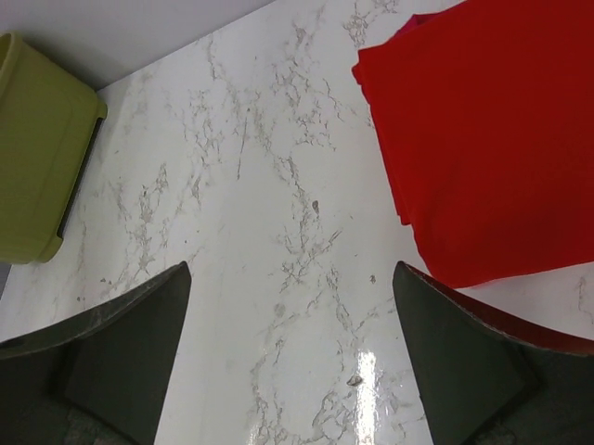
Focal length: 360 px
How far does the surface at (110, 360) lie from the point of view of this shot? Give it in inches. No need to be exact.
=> approximately 3 inches
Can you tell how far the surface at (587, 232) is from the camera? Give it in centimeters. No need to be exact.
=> approximately 18 centimeters
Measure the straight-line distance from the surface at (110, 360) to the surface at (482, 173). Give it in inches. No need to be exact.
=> approximately 8 inches
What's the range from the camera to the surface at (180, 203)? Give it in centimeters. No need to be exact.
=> approximately 48 centimeters
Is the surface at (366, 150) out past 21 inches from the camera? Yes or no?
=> no
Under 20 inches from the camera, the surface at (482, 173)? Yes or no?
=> yes
